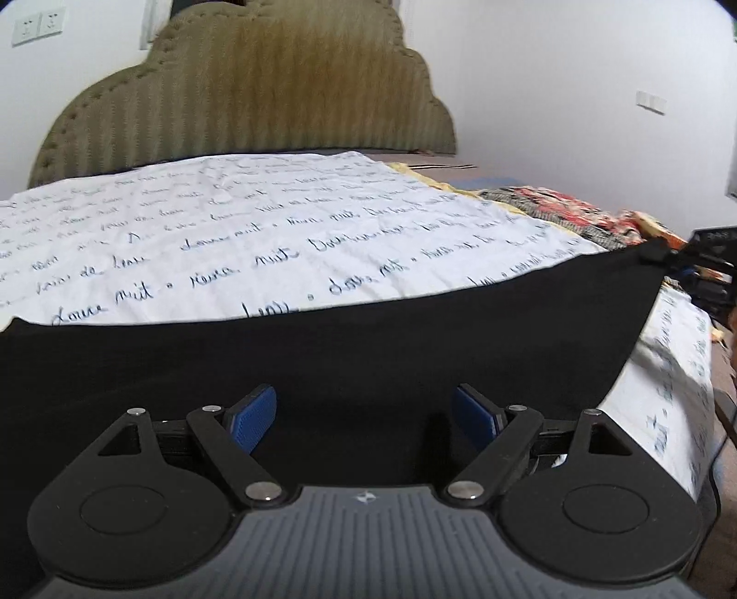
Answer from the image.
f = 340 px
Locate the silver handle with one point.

Silver handle not visible

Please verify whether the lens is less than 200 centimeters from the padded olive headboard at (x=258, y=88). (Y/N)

Y

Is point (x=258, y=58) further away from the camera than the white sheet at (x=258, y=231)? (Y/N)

Y

